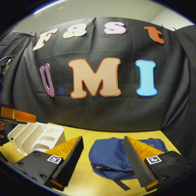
What's the camera depth reading for the spot at pixel column 164, row 90? Give it in meters. -> The estimated depth of the spot at pixel column 164, row 90 from the camera is 0.534 meters.
As seen in the photo, which lies farther from the camera: the schoolbag located at column 111, row 158 or the spot at pixel column 159, row 132? -> Between the schoolbag located at column 111, row 158 and the spot at pixel column 159, row 132, the more distant from the lens is the spot at pixel column 159, row 132.
Which is at a greater distance from the camera, the spot at pixel column 154, row 119 or the spot at pixel column 138, row 145? -> As for the spot at pixel column 154, row 119 and the spot at pixel column 138, row 145, the farther away is the spot at pixel column 154, row 119.
Does the spot at pixel column 82, row 48 appear deeper in the image than the spot at pixel column 117, row 160? Reply YES or NO. -> YES.
the depth at the spot at pixel column 100, row 122? Give it in meters. -> The camera sees the spot at pixel column 100, row 122 at a depth of 0.669 meters.
If you measured straight from the spot at pixel column 164, row 90 to the schoolbag located at column 111, row 158 with a ruler, what would you get? Give it in meters. -> Going straight from the spot at pixel column 164, row 90 to the schoolbag located at column 111, row 158 covers 0.648 meters.
Distance between the spot at pixel column 154, row 119 and the spot at pixel column 159, row 132 please
Give it in meters. -> The spot at pixel column 159, row 132 lies at a distance from the spot at pixel column 154, row 119 of about 0.172 meters.
